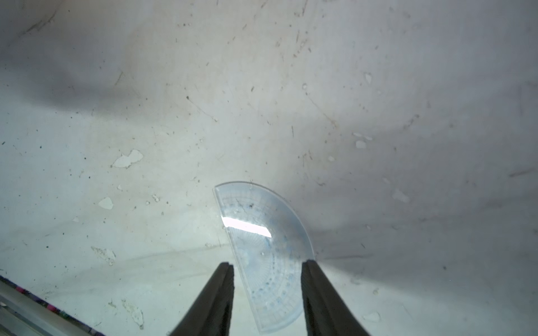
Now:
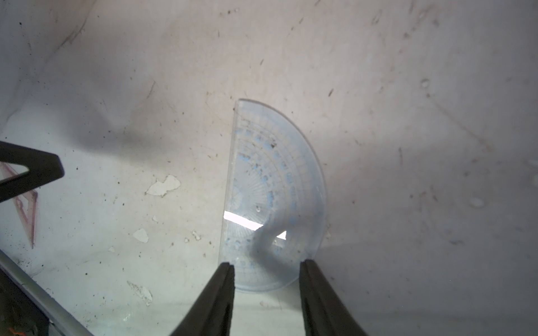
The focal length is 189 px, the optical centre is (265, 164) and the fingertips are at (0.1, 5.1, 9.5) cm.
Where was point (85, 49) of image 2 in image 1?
[54, 37]
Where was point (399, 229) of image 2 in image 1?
[292, 179]
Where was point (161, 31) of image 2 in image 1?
[129, 32]
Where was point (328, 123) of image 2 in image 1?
[251, 109]
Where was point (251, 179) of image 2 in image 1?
[200, 151]
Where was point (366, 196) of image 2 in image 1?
[273, 158]
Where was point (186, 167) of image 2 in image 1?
[148, 143]
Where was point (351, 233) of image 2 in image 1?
[265, 185]
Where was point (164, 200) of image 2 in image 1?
[129, 170]
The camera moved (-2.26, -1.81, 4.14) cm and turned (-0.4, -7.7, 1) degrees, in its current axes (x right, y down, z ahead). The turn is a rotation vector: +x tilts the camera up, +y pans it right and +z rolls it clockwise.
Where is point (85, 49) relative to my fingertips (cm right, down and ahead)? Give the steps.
Same point in image 1: (54, 37)
Lens distortion: small
With the camera's turn undone = (54, 37) rotated by (0.4, 7.7, -1) degrees = (101, 54)
Shift in x = 101 - 85 = 16 px
Pixels from centre = 101 - 265 = -164 px
Depth = (focal length × move right - pixels from centre × move ahead) / shift = (189 × (-2.26) - (-164) × 4.14) / 16 = (-427.14 - (-678.96)) / 16 = 251.82 / 16 = 15.7 cm
Right of the camera ≈ -15.1 cm
Down from the camera ≈ -8.9 cm
From the fingertips = (right, down, depth) - fingertips = (-15.1, -8.9, 15.7) - (0.1, 5.1, 9.5) = (-15.2, -14.0, 6.2) cm
Between the fingers? no
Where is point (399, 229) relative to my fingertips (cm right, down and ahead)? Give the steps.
Same point in image 1: (292, 179)
Lens distortion: small
With the camera's turn undone = (292, 179) rotated by (0.4, 7.7, -1) degrees = (319, 177)
Shift in x = 319 - 399 = -80 px
Pixels from centre = 319 - 265 = 54 px
Depth = (focal length × move right - pixels from centre × move ahead) / shift = (189 × (-2.26) - 54 × 4.14) / (-80) = (-427.14 - 223.56) / (-80) = -650.7 / (-80) = 8.1 cm
Right of the camera ≈ 5.8 cm
Down from the camera ≈ 2.6 cm
From the fingertips = (right, down, depth) - fingertips = (5.8, 2.6, 8.1) - (0.1, 5.1, 9.5) = (5.7, -2.5, -1.4) cm
Between the fingers? no
